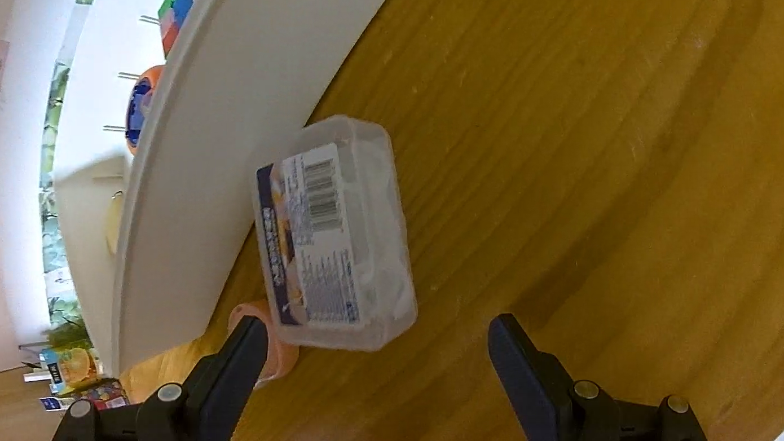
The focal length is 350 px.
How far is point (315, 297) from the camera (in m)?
0.132
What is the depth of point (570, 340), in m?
0.115
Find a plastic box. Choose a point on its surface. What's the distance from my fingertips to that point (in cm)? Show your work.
Where the fingertips would meet: pixel (382, 323), depth ≈ 12.9 cm
Plastic box: pixel (337, 234), depth ≈ 12.3 cm
Ahead = object depth - fingertip depth = 12.3 - 12.9 = -0.6 cm
Right of the fingertips ≈ -1.6 cm
Down from the fingertips ≈ -3.4 cm
Distance = √(ahead² + right² + down²) = √((-0.6)² + (-1.6)² + (-3.4)²) = 3.8 cm
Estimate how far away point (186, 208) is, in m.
0.138
